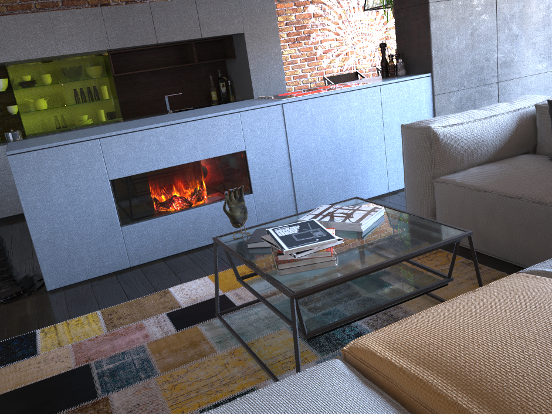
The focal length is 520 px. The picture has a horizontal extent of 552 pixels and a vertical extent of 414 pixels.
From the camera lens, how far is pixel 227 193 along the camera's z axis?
2.16 meters

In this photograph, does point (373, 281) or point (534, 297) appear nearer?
point (534, 297)

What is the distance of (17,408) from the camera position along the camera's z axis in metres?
1.95

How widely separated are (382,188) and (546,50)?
6.43 feet

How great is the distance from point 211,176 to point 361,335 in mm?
1649

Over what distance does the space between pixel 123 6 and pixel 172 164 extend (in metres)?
2.63

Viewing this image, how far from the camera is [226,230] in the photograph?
11.4 feet

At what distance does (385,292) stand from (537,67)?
336cm

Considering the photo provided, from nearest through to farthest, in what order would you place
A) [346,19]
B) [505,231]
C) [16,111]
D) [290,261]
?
1. [290,261]
2. [505,231]
3. [16,111]
4. [346,19]

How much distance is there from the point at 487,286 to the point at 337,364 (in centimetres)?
59

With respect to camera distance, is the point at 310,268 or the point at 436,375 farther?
the point at 310,268

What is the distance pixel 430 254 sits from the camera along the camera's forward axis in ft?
9.03

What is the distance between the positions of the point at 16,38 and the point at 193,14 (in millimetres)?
1681

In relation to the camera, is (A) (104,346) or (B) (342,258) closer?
(B) (342,258)

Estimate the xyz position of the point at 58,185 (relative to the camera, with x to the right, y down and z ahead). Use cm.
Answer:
(-123, -12, 296)

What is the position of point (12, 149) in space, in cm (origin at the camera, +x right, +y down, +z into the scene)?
(-146, -32, 292)

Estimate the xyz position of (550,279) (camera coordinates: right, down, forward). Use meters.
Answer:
(0.81, 0.21, 1.52)

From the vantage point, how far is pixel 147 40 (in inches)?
206

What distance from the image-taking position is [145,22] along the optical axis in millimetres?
5182

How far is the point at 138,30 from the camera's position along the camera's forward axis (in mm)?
5168

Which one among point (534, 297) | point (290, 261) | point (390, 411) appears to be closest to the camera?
point (390, 411)

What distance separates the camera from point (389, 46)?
7.29m

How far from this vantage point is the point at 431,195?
2936mm
